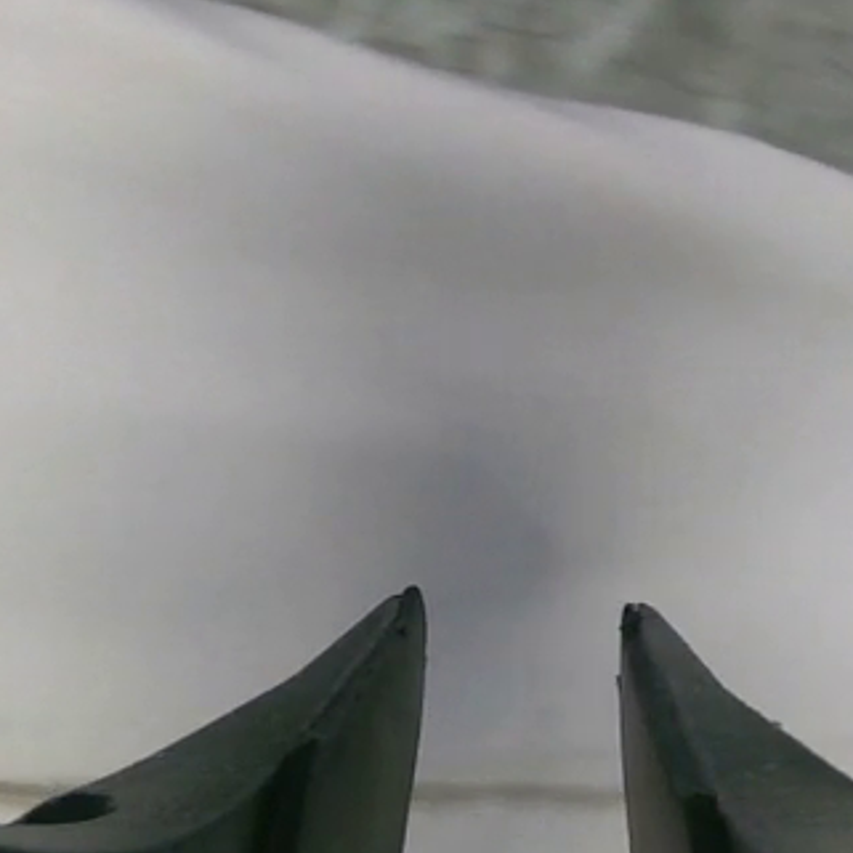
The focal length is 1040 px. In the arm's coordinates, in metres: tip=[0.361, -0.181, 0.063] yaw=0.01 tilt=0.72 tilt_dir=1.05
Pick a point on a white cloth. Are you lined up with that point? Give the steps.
White cloth: pixel (160, 328)
Spot straight below the gripper: (420, 526)
Offset right in the image ~ -0.043 m
Offset up in the image ~ 0.038 m
Image right, in the arm's axes = (cos(yaw), sin(yaw)) = (cos(0.01), sin(0.01)) = (1.000, 0.010)
Image up, in the arm's axes = (-sin(yaw), cos(yaw)) = (-0.010, 1.000)
Move = offset right * image right + offset up * image up = -0.043 * (1.000, 0.010) + 0.038 * (-0.010, 1.000) = (-0.043, 0.038) m
Target = tip + move = (0.361, -0.181) + (-0.043, 0.038) = (0.318, -0.143) m
Length of the move = sqrt((-0.043)**2 + 0.038**2) = 0.057 m
Lined up (within 0.02 m)? 0.057 >= 0.02, so no
